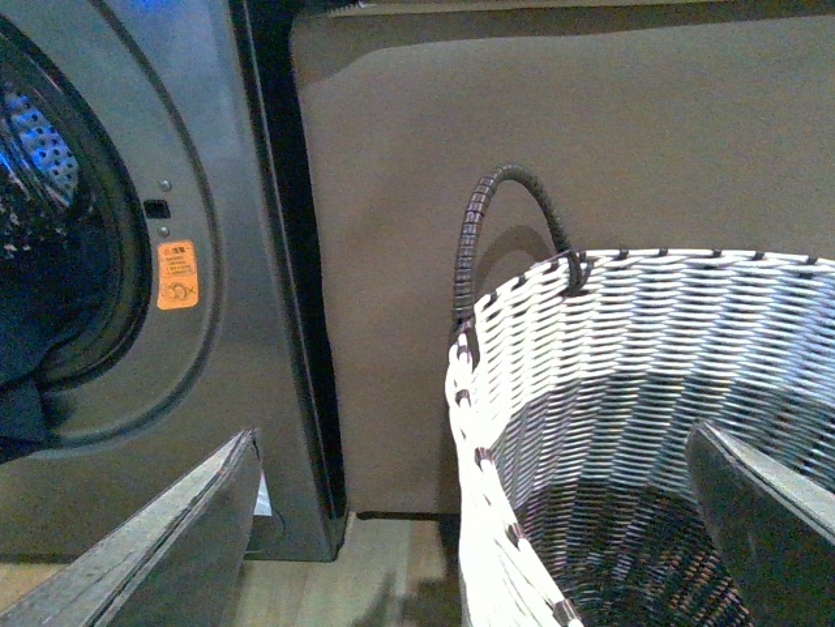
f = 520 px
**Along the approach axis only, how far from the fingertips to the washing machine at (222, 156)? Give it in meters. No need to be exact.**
0.31 m

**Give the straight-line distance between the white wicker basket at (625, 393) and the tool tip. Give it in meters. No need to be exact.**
0.44 m

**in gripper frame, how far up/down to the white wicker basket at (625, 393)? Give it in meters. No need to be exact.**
down 0.24 m

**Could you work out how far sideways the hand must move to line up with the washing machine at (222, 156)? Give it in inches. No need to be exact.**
left 6 in

